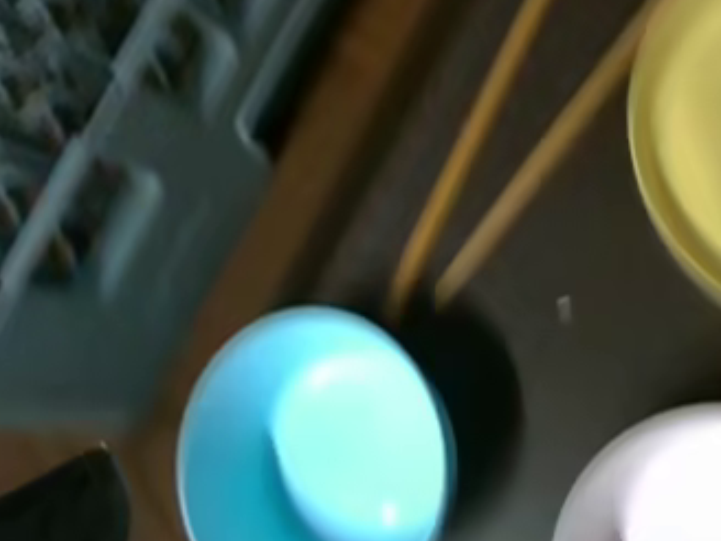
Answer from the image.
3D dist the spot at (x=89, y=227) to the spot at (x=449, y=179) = 6.2 inches
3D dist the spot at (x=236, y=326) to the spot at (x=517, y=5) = 8.3 inches
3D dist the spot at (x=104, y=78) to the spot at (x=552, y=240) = 10.9 inches
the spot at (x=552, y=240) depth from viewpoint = 12.0 inches
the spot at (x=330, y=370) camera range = 13.1 inches
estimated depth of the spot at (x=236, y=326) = 14.7 inches
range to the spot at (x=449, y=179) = 13.1 inches
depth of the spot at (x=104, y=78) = 16.8 inches
